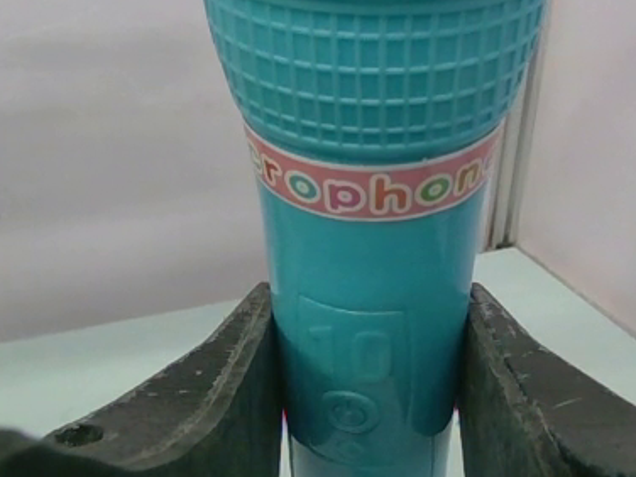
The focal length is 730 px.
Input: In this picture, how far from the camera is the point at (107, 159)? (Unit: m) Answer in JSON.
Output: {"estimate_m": 0.743}
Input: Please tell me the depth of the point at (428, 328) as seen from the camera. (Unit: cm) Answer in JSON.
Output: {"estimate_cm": 10.9}
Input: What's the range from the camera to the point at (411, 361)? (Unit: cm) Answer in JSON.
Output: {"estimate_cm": 11.2}
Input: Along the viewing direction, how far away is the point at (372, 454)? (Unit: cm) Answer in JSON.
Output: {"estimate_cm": 12.4}
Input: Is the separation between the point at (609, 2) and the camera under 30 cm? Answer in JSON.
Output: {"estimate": false}
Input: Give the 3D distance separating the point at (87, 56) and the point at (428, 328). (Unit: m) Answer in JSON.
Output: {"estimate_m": 0.654}
